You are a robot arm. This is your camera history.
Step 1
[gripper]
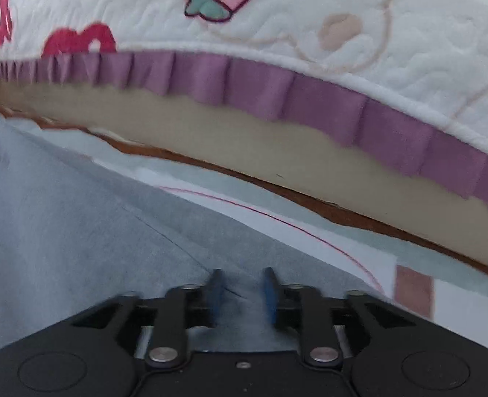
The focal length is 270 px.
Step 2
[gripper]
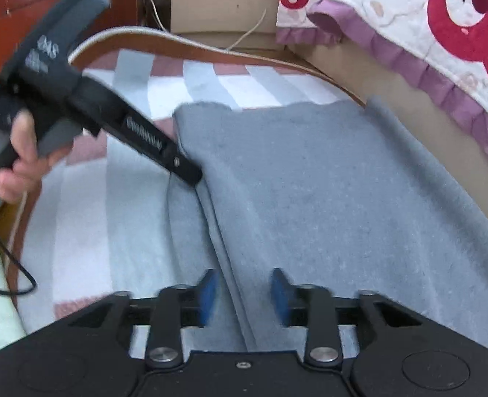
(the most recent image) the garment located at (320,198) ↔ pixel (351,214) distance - 3.3 centimetres
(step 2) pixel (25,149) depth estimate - 13.4 centimetres
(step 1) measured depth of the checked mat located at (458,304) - 16.0 centimetres
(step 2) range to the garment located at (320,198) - 25.4 centimetres
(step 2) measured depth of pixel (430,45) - 27.9 centimetres
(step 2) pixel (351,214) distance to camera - 24.6 centimetres
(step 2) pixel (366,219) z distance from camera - 24.4 centimetres
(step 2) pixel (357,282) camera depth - 18.6 centimetres
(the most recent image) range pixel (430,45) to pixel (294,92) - 25.1 centimetres
